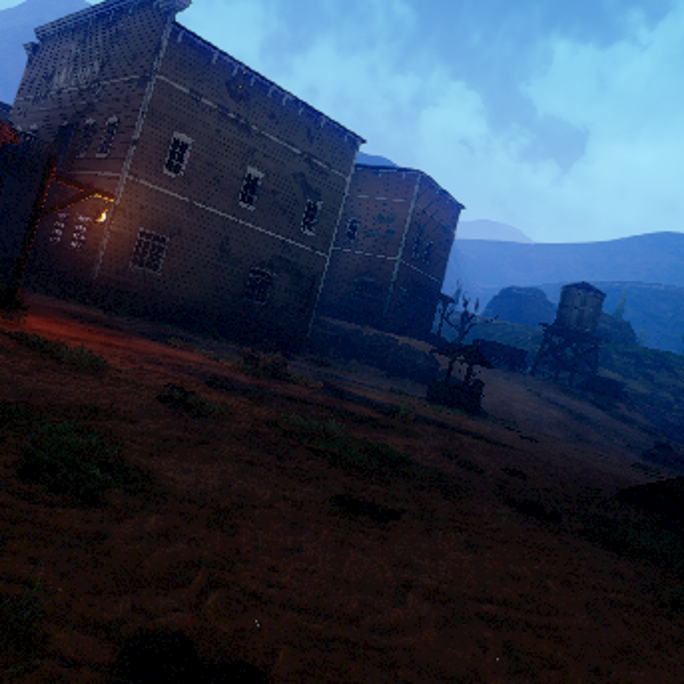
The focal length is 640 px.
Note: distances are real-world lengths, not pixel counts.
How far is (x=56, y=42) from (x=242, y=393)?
87.1 feet

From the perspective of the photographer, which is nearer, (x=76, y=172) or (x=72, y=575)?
(x=72, y=575)

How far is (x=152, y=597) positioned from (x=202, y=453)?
2988 mm

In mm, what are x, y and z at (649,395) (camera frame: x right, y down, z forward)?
(21428, 3311, 51016)

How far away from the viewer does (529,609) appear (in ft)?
14.9

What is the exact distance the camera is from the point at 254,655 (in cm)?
293

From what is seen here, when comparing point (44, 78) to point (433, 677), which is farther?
point (44, 78)

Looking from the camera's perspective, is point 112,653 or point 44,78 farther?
point 44,78

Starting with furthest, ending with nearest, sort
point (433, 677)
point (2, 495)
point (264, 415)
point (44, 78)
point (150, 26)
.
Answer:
point (44, 78)
point (150, 26)
point (264, 415)
point (2, 495)
point (433, 677)

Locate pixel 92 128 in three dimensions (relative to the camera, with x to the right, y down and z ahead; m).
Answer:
(-10.25, -8.76, 24.11)

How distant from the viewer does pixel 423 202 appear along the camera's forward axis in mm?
44380

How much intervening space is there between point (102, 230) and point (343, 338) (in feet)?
59.3

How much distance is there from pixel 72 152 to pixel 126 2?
6.76 meters

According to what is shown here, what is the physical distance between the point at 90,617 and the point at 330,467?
466cm

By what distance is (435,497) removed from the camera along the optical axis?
745 centimetres

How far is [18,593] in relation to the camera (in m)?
2.67

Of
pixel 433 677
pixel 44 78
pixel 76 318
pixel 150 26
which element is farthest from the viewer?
pixel 44 78

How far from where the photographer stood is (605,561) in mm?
6383

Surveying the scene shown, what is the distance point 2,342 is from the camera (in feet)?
28.8

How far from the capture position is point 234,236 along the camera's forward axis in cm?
2655

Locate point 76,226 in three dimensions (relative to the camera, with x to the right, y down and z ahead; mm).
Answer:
(-10543, -4564, 23704)

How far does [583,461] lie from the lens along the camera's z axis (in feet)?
56.6

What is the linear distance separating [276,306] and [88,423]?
2372 cm
